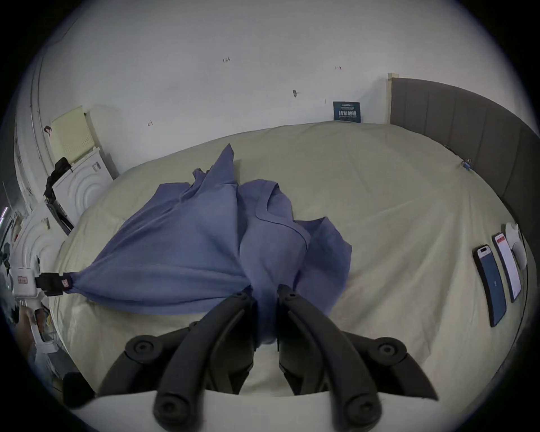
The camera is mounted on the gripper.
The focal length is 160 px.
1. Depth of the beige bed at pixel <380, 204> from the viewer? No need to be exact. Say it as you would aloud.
twenty-three centimetres
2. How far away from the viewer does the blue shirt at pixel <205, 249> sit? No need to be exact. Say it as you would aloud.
twenty centimetres
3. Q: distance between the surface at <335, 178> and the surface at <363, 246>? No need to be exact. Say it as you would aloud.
sixteen centimetres
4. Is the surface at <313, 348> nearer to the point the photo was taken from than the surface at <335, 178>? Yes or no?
yes
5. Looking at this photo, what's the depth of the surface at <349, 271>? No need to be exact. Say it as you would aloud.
sixteen centimetres
